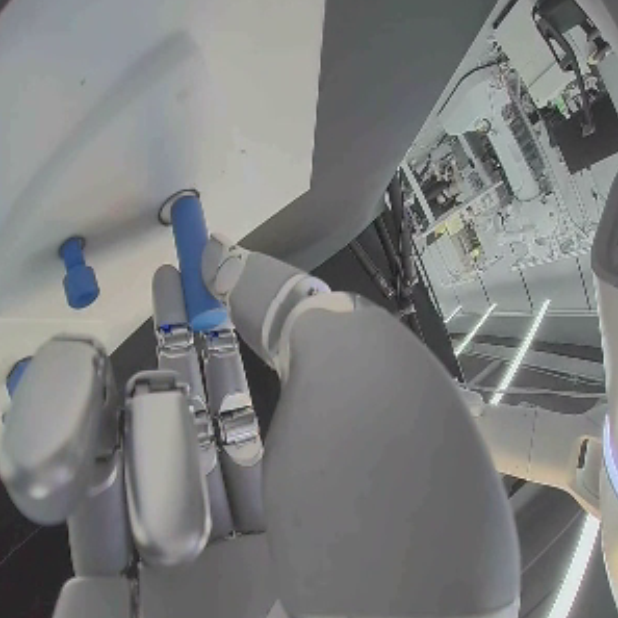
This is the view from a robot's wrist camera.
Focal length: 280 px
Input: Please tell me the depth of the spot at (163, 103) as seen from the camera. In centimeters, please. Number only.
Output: 7.6
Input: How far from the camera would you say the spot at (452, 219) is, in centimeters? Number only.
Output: 307.5
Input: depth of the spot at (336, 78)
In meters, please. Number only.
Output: 0.129
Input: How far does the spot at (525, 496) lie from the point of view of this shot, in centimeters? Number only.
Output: 262.2
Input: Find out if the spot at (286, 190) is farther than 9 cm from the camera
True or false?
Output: true
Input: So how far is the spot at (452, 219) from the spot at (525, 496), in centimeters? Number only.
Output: 288.7
